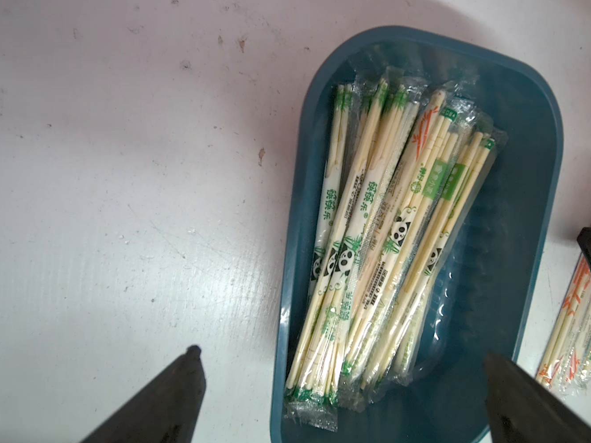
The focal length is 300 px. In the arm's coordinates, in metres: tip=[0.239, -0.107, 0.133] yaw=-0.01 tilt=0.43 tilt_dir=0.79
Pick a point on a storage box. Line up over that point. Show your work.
Storage box: at (511, 264)
Going straight down, the gripper lands at: (286, 252)
Error right in the picture: about 0.153 m
Error up in the picture: about -0.009 m
Picture right, in the arm's axes = (cos(yaw), sin(yaw)) = (cos(-0.01), sin(-0.01)) = (1.000, -0.010)
Picture up, in the arm's axes = (-sin(yaw), cos(yaw)) = (0.010, 1.000)
Move = error right * picture right + error up * picture up = 0.153 * (1.000, -0.010) + (-0.009) * (0.010, 1.000) = (0.153, -0.011) m
Target = tip + move = (0.239, -0.107) + (0.153, -0.011) = (0.392, -0.118) m
Length of the move = sqrt(0.153^2 + (-0.011)^2) = 0.153 m
Lined up before the move (within 0.02 m)? 0.153 >= 0.02, so no
